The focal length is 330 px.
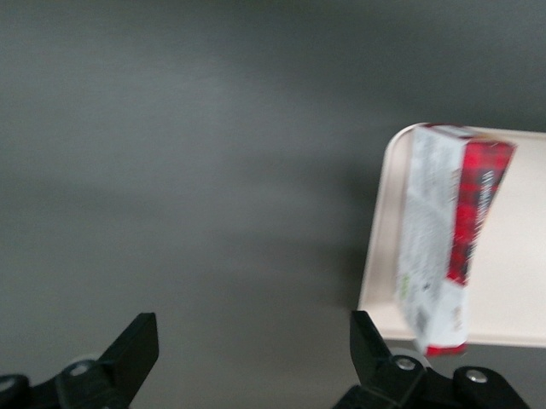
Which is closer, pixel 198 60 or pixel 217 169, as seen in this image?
pixel 198 60

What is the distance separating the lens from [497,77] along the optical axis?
34.1 cm

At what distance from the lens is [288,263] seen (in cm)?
39.9

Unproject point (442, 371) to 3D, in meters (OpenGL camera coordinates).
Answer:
(0.229, -0.223, -0.451)

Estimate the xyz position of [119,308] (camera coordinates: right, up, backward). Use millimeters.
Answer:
(-196, -125, -414)

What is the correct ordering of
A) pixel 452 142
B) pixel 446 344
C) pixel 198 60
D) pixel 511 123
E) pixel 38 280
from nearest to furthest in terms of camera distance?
1. pixel 452 142
2. pixel 446 344
3. pixel 198 60
4. pixel 511 123
5. pixel 38 280

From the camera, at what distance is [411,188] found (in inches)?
13.99

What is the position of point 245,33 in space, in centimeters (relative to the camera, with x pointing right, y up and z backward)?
(-3.0, 17.3, -32.5)

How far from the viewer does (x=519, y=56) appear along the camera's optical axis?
1.101ft

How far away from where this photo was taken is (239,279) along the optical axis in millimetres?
404

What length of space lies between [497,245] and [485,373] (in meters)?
0.365

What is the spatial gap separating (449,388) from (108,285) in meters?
0.402

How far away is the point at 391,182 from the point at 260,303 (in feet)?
0.703

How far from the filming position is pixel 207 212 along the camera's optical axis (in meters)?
0.378

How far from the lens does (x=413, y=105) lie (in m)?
0.348

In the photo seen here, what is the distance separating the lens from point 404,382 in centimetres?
9.5

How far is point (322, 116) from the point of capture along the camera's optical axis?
0.349 m

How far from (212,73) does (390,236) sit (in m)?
0.265

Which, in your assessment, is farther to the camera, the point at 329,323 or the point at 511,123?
the point at 329,323

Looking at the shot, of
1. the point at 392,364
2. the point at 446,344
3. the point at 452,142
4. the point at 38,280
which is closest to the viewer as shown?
the point at 392,364

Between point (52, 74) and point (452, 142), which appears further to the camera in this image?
point (52, 74)

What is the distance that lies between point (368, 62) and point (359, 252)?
21.0 centimetres

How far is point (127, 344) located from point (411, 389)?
0.096 metres
